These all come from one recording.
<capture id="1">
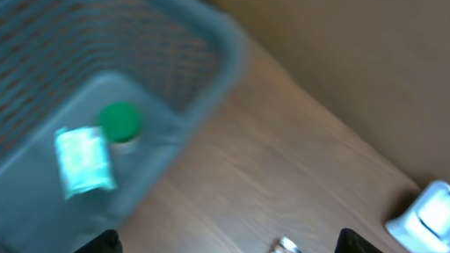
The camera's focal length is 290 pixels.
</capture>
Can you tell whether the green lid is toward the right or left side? left
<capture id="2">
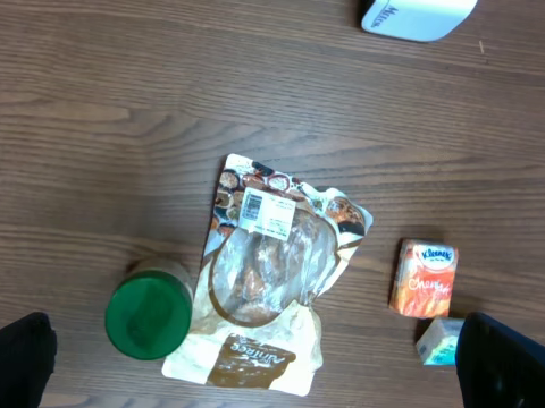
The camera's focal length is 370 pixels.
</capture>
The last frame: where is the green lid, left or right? left
